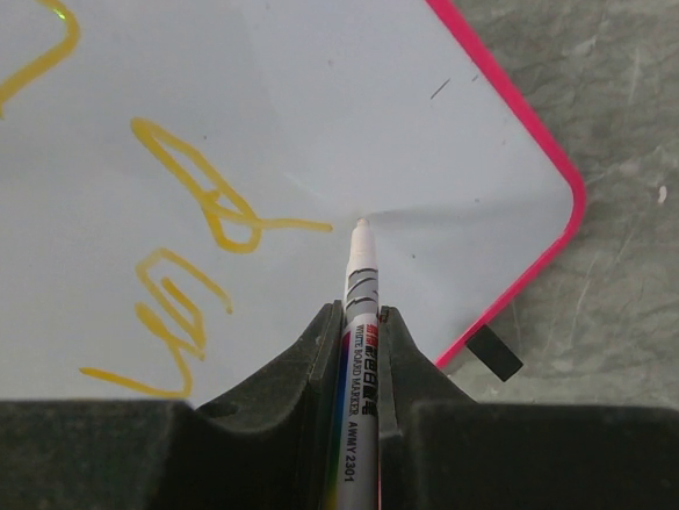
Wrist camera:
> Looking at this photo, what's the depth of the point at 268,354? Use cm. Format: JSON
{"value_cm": 20}
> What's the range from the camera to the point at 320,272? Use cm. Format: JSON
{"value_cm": 19}
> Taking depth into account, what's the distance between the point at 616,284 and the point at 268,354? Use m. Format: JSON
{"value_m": 0.17}
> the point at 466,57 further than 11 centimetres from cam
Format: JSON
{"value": true}
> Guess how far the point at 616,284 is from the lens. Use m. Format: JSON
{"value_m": 0.23}
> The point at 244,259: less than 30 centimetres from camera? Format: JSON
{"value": true}
